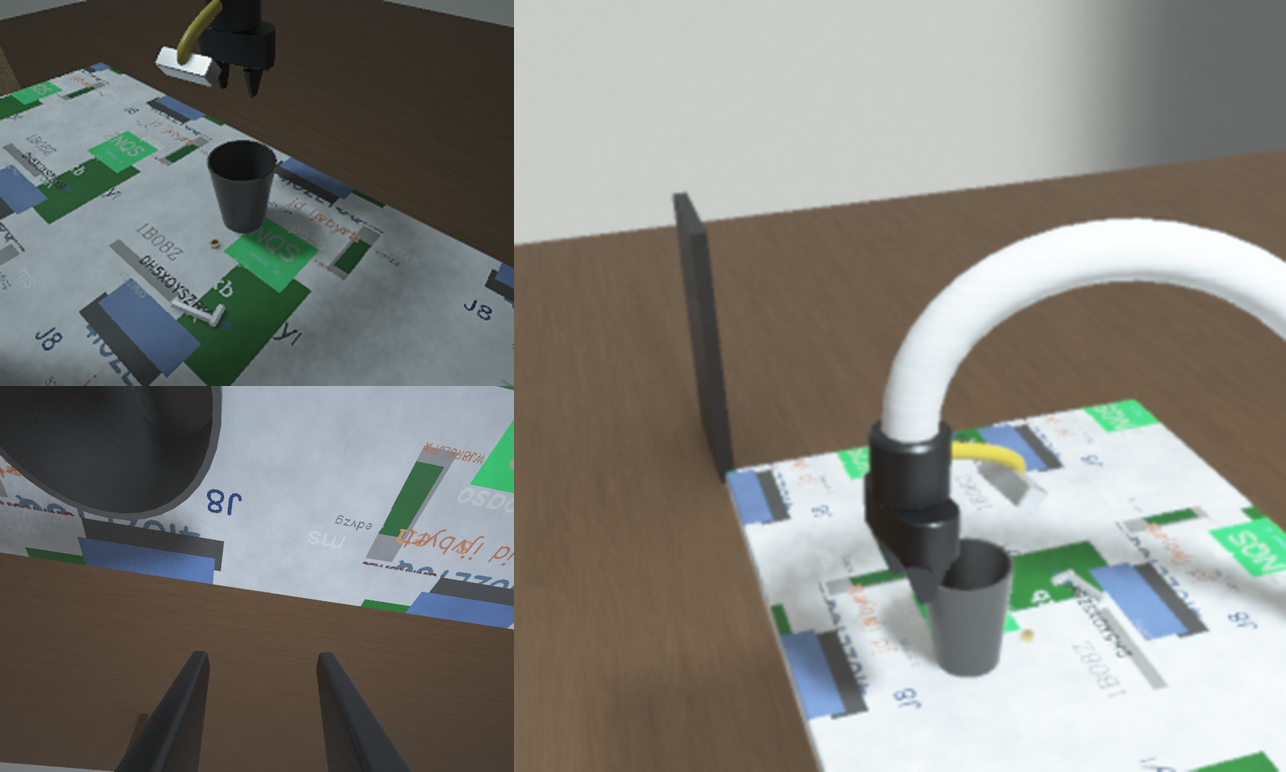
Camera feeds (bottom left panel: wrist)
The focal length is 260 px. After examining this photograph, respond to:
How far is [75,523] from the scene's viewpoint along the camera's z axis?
230 millimetres

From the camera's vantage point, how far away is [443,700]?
6.987 feet

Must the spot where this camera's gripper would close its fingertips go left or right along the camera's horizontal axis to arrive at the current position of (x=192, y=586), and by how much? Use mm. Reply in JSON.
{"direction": "left", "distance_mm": 363}

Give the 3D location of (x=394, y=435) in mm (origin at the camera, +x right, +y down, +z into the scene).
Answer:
(98, -102, 181)

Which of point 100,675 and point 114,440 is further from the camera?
point 100,675

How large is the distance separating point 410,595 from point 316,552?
0.118 meters

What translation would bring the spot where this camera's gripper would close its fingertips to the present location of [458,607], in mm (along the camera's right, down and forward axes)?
(220, -1, 180)

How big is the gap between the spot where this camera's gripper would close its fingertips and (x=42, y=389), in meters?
0.148

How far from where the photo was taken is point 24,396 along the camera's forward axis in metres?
0.103

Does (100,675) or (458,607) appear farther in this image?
(100,675)

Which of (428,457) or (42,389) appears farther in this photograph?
(428,457)

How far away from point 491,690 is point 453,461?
267.9cm

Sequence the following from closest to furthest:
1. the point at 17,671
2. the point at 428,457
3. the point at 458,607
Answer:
the point at 428,457 → the point at 458,607 → the point at 17,671

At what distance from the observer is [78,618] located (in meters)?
1.615

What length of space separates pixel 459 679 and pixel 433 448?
94.63 inches

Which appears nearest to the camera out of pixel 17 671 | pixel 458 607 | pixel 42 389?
pixel 42 389

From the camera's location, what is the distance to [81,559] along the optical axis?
25.4cm

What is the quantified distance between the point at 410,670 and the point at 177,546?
7.035 feet

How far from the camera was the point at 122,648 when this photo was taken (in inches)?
70.73

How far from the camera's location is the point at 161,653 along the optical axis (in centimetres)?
182.2

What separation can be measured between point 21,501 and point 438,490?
0.347 metres

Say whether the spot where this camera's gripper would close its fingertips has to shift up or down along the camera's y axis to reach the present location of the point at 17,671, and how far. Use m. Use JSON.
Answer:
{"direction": "down", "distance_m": 0.694}

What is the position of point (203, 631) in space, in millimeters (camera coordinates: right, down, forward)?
(-346, 341, 1664)

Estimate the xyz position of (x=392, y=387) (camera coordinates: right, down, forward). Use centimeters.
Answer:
(8.8, -12.3, 16.5)

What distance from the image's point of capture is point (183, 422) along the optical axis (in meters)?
0.176

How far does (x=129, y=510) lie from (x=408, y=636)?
6.196 feet

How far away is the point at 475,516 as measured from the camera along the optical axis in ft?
0.711
